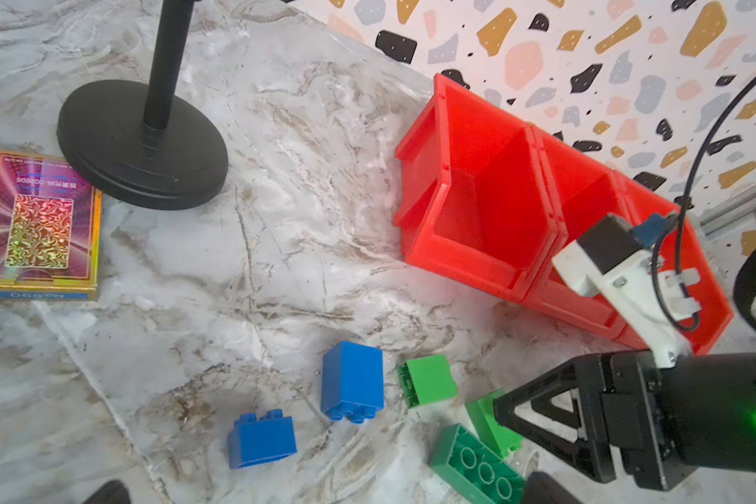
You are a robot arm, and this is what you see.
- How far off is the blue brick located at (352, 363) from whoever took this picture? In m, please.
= 0.262
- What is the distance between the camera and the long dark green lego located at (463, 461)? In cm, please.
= 28.2
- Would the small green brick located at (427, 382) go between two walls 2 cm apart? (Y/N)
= N
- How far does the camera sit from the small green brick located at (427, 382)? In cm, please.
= 29.8
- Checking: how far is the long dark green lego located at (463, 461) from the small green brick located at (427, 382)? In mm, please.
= 55
